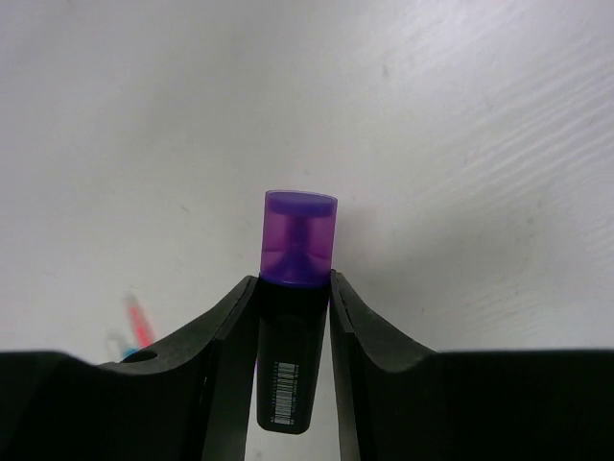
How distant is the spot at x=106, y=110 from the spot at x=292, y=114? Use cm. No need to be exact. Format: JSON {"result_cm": 12}
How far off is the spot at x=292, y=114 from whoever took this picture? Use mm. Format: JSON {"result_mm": 195}
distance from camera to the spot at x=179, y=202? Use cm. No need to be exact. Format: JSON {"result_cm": 23}
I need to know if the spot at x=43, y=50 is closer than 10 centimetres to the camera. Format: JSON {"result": false}
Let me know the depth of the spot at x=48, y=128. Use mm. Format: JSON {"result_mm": 249}
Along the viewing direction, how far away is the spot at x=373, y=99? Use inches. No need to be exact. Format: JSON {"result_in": 7}
